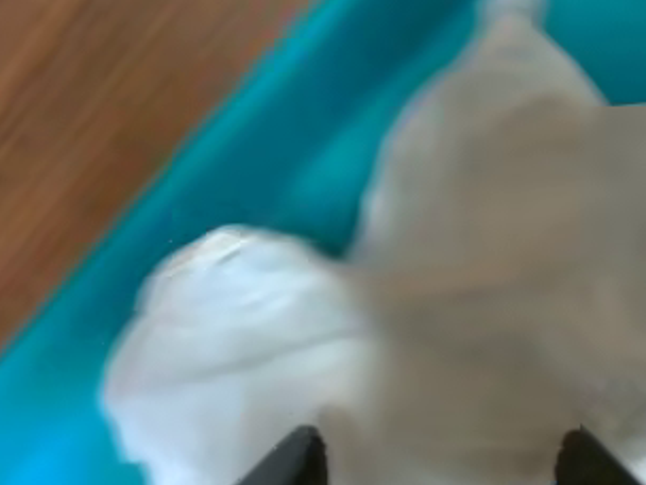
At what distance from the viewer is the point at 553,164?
10.2 centimetres

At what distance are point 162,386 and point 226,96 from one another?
5.3 cm

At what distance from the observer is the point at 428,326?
10.6cm

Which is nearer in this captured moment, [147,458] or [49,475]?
[147,458]

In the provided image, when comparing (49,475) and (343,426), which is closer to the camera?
(343,426)

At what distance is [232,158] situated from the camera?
119mm

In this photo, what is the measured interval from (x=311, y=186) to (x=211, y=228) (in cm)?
1.9

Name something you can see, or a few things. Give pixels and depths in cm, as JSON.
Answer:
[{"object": "napkin", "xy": [617, 260], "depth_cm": 9.5}]

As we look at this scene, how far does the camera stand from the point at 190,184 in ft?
0.391

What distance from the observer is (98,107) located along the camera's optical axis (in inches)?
5.61

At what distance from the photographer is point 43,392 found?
14.7cm

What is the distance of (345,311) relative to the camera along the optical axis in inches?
4.31

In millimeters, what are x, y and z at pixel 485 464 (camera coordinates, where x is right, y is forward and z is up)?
(25, 102, -33)

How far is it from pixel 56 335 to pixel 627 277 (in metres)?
0.103

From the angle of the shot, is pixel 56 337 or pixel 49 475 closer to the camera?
pixel 56 337

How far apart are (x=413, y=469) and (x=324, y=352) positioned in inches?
0.89

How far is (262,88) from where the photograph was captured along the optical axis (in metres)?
0.111

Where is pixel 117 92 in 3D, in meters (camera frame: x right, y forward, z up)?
(-0.039, 0.140, 0.029)
